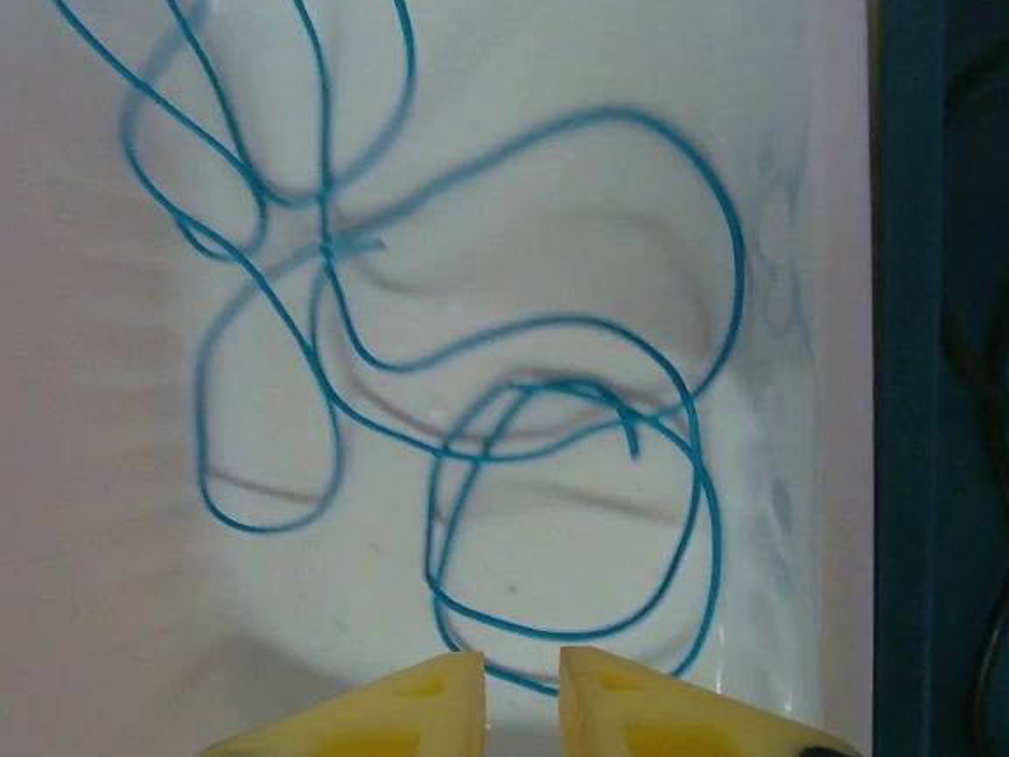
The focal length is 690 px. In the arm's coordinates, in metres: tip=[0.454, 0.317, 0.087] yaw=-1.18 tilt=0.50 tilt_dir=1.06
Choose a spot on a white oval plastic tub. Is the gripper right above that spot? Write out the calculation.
White oval plastic tub: at (49, 521)
Where the gripper would land: (608, 564)
Offset right in the image ≈ -0.114 m
Offset up in the image ≈ 0.013 m
Image right, in the arm's axes = (cos(yaw), sin(yaw)) = (cos(-1.18), sin(-1.18)) = (0.381, -0.925)
Image up, in the arm's axes = (-sin(yaw), cos(yaw)) = (0.925, 0.381)
Move = offset right * image right + offset up * image up = -0.114 * (0.381, -0.925) + 0.013 * (0.925, 0.381) = (-0.031, 0.110) m
New position = tip + move = (0.454, 0.317) + (-0.031, 0.110) = (0.423, 0.427) m
Length of the move = sqrt((-0.031)^2 + 0.110^2) = 0.114 m
Lined up (within 0.02 m)? 0.114 >= 0.02, so no
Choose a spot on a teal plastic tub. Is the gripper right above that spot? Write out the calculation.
Teal plastic tub: at (908, 256)
Where the gripper would land: (608, 564)
Offset right in the image ≈ 0.046 m
Offset up in the image ≈ 0.054 m
Image right, in the arm's axes = (cos(yaw), sin(yaw)) = (cos(-1.18), sin(-1.18)) = (0.381, -0.925)
Image up, in the arm's axes = (-sin(yaw), cos(yaw)) = (0.925, 0.381)
Move = offset right * image right + offset up * image up = 0.046 * (0.381, -0.925) + 0.054 * (0.925, 0.381) = (0.067, -0.022) m
New position = tip + move = (0.454, 0.317) + (0.067, -0.022) = (0.521, 0.295) m
Length of the move = sqrt(0.067^2 + (-0.022)^2) = 0.071 m
Lined up (within 0.02 m)? 0.071 >= 0.02, so no
